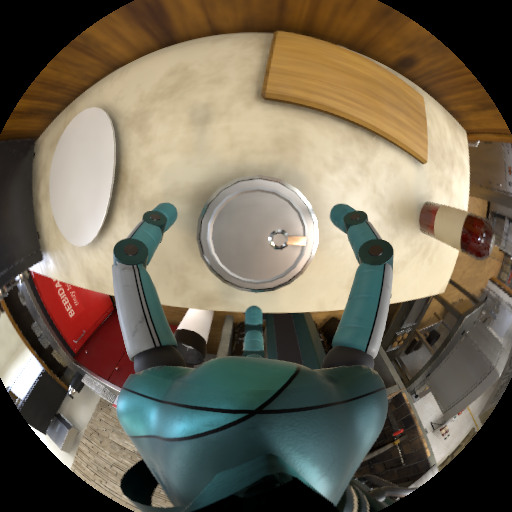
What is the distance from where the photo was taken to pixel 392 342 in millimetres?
1320

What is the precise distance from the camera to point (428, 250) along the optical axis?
203mm

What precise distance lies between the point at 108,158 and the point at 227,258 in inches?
8.74

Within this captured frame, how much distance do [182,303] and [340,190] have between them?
0.273 m

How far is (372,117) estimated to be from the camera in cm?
12.4

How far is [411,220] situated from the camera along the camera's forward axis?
0.186m

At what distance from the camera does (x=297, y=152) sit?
164 mm

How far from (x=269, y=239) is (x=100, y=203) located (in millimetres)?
248

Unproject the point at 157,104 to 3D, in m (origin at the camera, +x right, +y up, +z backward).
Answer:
(-0.128, 0.198, -0.133)

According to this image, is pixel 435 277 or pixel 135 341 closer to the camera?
pixel 135 341

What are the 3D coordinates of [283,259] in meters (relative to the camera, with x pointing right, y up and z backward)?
(0.026, -0.003, -0.158)

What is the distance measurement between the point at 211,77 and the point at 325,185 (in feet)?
0.662

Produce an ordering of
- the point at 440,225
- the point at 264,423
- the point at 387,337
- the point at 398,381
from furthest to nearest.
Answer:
the point at 387,337 → the point at 398,381 → the point at 440,225 → the point at 264,423

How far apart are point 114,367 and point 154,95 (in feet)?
5.064

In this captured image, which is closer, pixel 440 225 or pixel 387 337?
pixel 440 225

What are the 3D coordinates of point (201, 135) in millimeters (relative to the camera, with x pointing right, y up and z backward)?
(-63, 139, -156)

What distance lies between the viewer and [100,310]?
1127mm

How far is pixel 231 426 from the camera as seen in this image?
1.6 centimetres

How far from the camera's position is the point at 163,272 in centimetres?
22.2

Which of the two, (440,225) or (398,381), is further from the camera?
(398,381)

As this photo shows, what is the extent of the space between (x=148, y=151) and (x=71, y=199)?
194mm

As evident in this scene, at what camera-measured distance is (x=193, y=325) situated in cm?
103.2

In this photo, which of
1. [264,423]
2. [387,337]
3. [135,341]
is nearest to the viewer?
[264,423]
